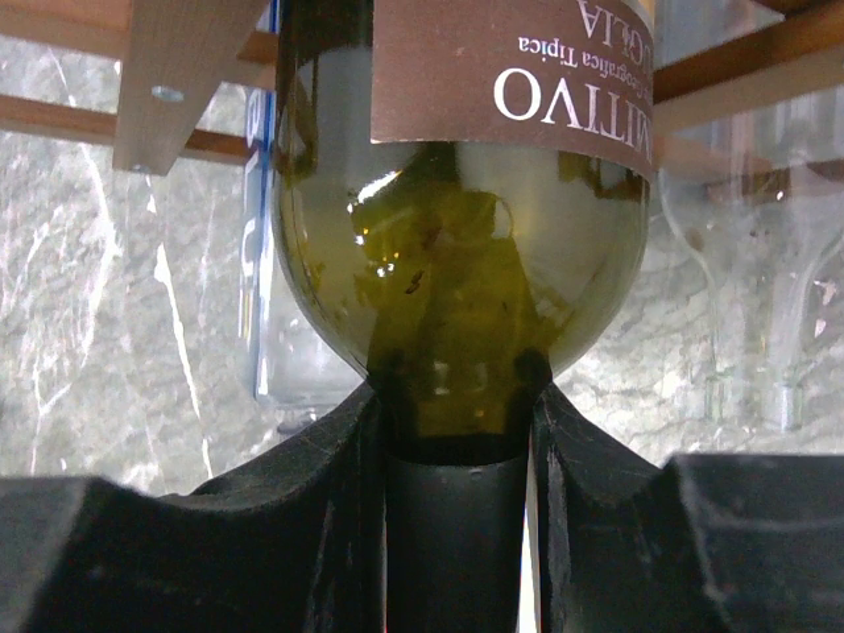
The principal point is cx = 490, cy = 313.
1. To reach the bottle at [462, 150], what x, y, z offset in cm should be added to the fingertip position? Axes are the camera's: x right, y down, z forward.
(0.2, -4.2, -6.7)
